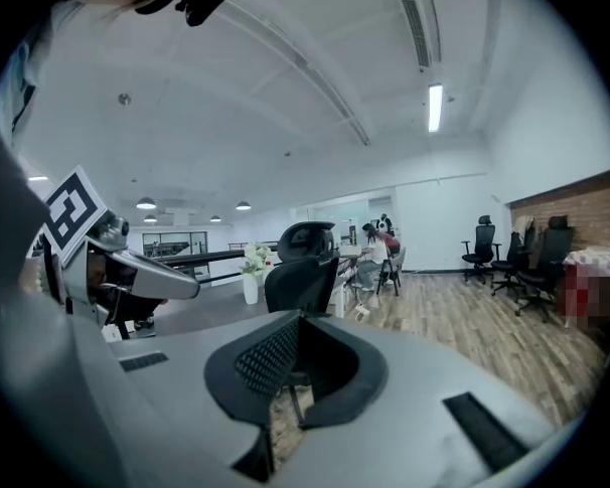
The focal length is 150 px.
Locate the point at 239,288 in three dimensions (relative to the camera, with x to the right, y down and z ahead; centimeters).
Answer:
(-48.2, 33.0, 104.3)

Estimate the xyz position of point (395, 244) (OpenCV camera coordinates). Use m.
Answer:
(1.787, 0.013, 2.774)

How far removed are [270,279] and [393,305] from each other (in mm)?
2170

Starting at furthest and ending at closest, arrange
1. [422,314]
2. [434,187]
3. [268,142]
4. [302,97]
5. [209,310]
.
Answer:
[268,142]
[434,187]
[302,97]
[422,314]
[209,310]

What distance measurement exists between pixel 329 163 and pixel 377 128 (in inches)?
64.87

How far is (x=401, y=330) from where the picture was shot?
138.3 cm

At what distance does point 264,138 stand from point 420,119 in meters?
3.576

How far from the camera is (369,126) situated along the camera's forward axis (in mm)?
2705

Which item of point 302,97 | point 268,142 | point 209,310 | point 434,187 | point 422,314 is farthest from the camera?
point 268,142

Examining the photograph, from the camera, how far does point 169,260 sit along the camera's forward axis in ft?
2.891

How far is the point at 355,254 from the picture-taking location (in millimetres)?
2369

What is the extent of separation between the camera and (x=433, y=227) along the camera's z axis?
279.5 cm

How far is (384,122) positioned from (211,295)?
4.197 metres

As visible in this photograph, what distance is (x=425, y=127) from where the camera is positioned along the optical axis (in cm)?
241.3

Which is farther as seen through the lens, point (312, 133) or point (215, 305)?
point (312, 133)

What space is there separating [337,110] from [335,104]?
0.135 m

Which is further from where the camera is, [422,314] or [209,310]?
[422,314]

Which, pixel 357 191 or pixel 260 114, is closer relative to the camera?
pixel 260 114

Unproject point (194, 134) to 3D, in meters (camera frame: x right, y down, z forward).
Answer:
(-2.417, -2.391, 2.391)

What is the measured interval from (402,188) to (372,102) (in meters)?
2.013

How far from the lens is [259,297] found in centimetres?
85.0

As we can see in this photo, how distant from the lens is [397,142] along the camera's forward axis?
2.964 m

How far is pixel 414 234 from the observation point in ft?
10.111
